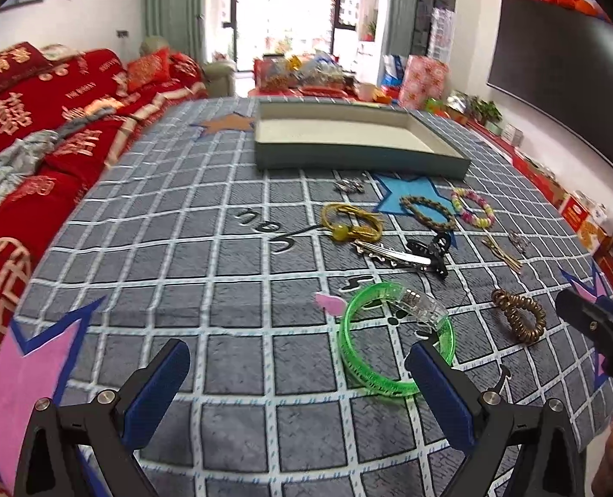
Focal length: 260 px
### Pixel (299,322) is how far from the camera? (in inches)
6.2 inches

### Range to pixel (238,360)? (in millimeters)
137 millimeters

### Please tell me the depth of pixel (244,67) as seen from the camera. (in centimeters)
384.0 centimeters

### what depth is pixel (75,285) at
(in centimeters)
16.1 centimeters

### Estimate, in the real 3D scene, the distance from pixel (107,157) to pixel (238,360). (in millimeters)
1084 millimeters

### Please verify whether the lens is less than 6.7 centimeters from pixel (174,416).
no

